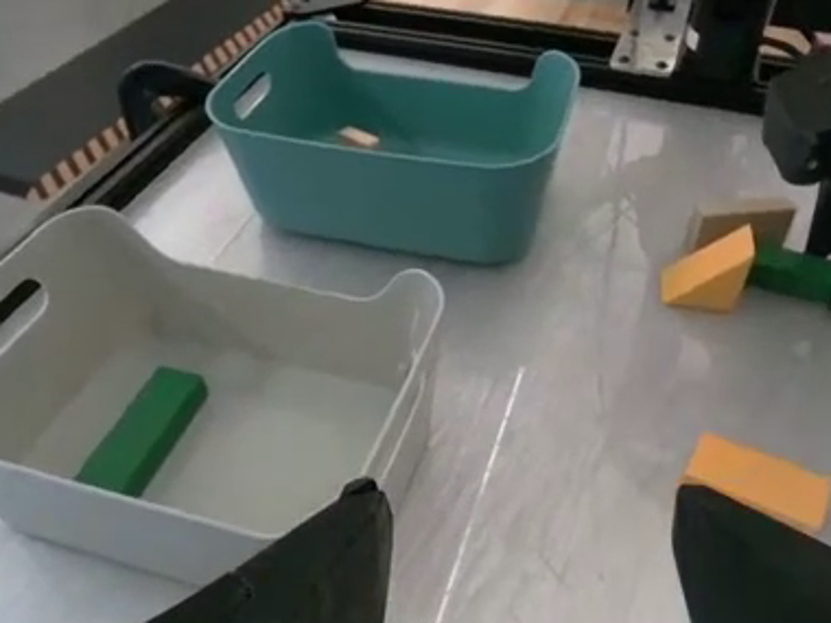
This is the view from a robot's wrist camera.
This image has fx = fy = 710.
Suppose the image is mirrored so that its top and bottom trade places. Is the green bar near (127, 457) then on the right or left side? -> left
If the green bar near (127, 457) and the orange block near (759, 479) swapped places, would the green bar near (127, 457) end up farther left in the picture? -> no
